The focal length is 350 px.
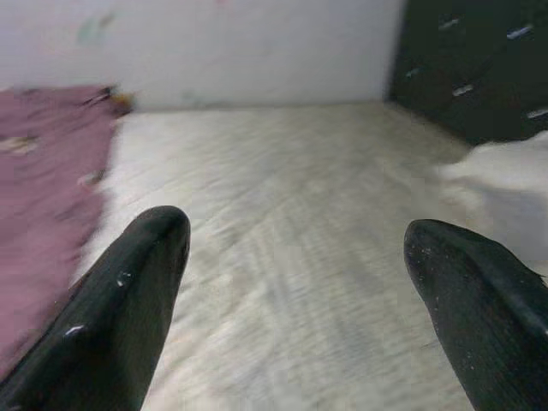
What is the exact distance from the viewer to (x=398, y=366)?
18.98 inches

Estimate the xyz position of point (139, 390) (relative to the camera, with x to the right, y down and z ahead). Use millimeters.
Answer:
(-29, 39, 73)

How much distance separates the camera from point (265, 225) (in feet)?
2.445

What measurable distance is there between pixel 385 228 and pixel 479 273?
2.347ft

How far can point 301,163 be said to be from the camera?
3.279ft

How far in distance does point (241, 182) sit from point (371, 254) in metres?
0.380

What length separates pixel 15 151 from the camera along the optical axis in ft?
3.027

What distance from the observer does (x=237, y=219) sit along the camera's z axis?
2.490ft

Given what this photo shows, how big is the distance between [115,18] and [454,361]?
1383 millimetres

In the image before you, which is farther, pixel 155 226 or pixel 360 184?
pixel 360 184

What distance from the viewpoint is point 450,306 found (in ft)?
0.261

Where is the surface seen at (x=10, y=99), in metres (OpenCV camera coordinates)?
(-0.867, -0.340, 1.119)

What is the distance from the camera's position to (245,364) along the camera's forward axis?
47.8cm

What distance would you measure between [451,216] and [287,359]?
0.542 metres

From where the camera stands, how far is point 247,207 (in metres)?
0.799

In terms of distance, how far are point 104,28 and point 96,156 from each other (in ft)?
1.676

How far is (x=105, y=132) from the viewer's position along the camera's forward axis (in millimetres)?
1084

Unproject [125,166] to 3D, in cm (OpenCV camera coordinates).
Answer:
(-41.5, -10.4, 93.7)

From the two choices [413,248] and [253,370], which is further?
[253,370]

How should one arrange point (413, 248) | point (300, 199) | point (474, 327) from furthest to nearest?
point (300, 199)
point (413, 248)
point (474, 327)

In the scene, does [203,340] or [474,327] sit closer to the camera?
[474,327]

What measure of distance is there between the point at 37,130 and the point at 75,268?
2.129 feet

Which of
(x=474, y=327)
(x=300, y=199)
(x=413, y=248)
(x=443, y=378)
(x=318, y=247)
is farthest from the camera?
(x=300, y=199)
